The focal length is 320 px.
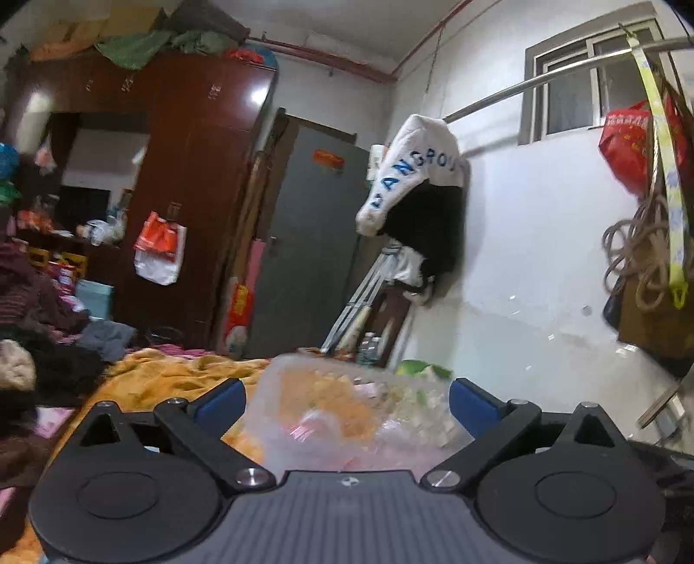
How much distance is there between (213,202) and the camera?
80.29 inches

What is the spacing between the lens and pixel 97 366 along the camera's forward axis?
82.8 centimetres

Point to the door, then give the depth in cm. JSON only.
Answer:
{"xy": [303, 243], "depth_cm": 258.8}

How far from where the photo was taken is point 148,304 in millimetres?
2013

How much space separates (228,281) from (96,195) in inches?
56.53

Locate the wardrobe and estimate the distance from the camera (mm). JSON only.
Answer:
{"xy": [173, 195], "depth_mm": 1940}

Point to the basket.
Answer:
(347,417)

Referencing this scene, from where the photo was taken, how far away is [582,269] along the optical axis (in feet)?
2.41

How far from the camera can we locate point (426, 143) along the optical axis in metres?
1.21

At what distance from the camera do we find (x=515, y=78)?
105.4 centimetres

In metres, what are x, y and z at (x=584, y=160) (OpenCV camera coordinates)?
(0.752, -0.467, 0.735)

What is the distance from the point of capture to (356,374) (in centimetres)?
37.3

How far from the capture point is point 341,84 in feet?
8.39

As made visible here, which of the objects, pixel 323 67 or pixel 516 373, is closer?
pixel 516 373

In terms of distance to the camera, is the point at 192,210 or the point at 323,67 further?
the point at 323,67

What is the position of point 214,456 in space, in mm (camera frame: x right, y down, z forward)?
(-31, 35, 66)

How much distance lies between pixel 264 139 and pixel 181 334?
5.823 ft

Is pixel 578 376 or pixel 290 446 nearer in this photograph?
pixel 290 446

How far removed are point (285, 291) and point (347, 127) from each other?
1605mm

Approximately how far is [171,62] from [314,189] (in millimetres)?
1650
